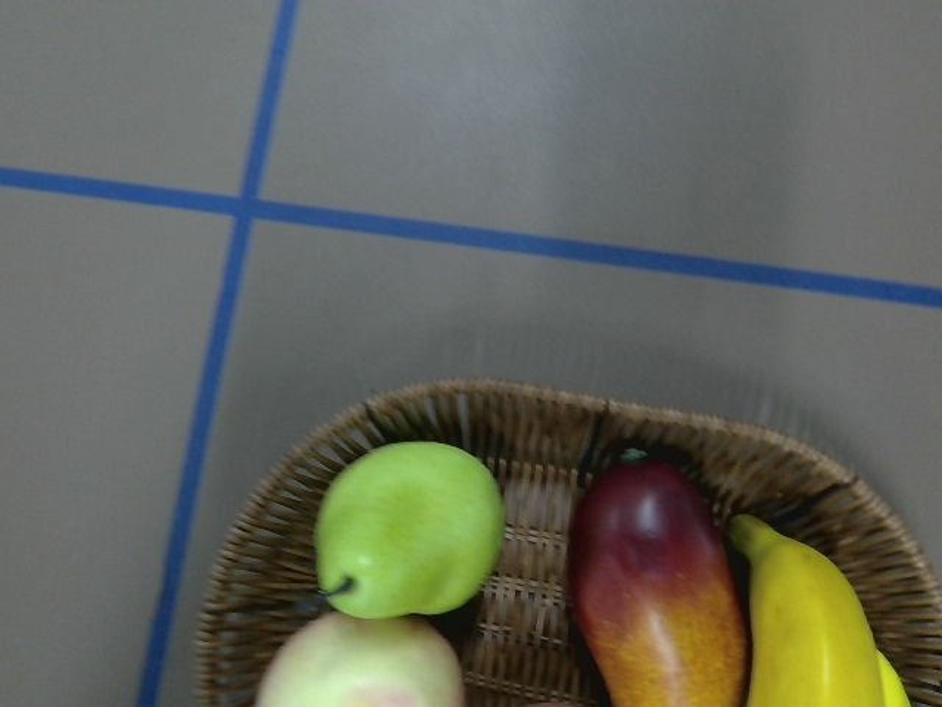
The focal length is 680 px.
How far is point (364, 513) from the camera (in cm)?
23.5
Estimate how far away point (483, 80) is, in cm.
32.2
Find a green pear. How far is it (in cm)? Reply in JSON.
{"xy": [409, 519], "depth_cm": 23.5}
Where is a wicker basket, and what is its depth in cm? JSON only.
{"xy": [540, 438], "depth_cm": 27.9}
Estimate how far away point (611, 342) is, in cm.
30.8
